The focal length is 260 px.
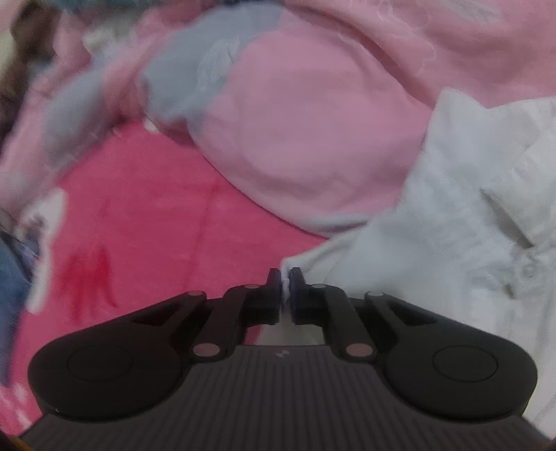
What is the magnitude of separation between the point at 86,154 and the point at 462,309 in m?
0.43

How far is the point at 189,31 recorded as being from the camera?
189 millimetres

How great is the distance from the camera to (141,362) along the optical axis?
49 millimetres

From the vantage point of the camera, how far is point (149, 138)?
0.25m

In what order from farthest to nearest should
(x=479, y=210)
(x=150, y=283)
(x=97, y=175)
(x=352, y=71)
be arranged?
(x=97, y=175), (x=150, y=283), (x=352, y=71), (x=479, y=210)

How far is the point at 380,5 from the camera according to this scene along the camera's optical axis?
12.1 centimetres

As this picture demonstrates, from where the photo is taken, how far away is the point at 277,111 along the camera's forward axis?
0.15m

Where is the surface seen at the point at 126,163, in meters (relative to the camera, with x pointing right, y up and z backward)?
(-0.174, 0.061, -0.247)

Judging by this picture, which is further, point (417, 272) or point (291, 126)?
point (291, 126)

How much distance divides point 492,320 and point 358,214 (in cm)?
10.1

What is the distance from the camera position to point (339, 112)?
143mm

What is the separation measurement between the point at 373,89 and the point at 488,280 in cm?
12.9

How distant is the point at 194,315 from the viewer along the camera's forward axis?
0.253ft

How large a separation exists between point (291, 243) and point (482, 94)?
0.526 ft

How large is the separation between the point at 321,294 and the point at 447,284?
64 mm

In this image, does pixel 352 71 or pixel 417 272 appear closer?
pixel 417 272

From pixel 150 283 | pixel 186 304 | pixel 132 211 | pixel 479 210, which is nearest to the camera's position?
pixel 186 304

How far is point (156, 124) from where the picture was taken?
23.5cm

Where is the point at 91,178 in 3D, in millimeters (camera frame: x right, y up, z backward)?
(-239, 50, -257)

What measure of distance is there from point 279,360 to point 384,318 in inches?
1.32

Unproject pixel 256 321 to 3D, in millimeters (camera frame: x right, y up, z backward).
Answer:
(-10, -38, -89)

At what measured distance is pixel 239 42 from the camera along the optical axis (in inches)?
6.52

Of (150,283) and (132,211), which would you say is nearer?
(150,283)
